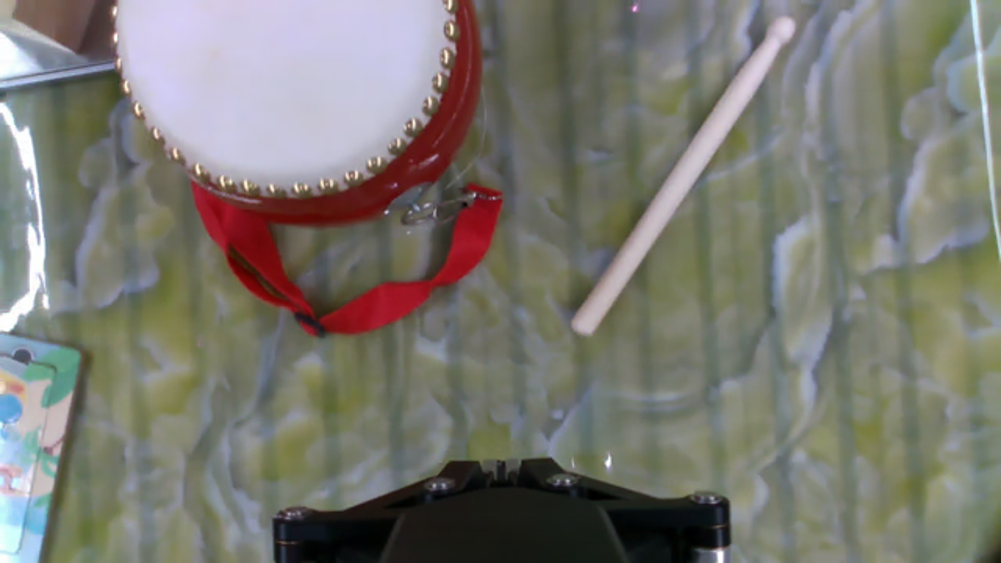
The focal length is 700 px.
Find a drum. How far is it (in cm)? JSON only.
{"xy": [307, 99], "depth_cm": 33.1}
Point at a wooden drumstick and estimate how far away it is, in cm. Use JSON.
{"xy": [748, 78], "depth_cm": 43.0}
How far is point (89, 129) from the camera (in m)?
0.450
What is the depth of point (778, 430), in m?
0.441
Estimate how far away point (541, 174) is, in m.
0.444
